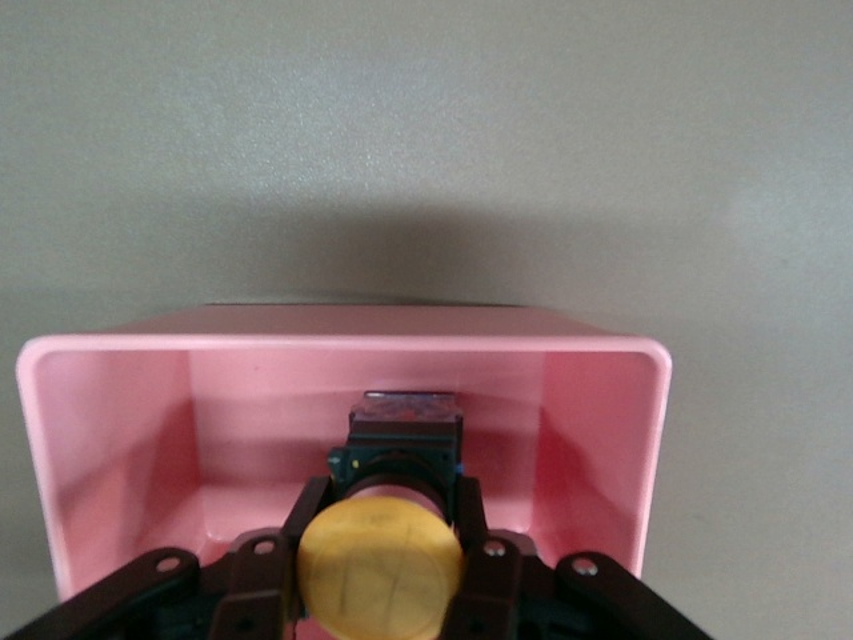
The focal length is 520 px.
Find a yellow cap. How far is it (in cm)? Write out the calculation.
Location: (377, 559)
Edge pixels: (297, 568), (460, 568)
Span in pixels = 460 - 297 = 163 px
Actual span: about 3.6 cm
Distance = focal length * actual span / span in pixels = 520 * 3.6 / 163 = 11.5 cm
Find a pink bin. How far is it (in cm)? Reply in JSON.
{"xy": [181, 427], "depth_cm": 17.3}
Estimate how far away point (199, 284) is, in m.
0.174
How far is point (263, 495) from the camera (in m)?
0.192
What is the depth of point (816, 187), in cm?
18.5
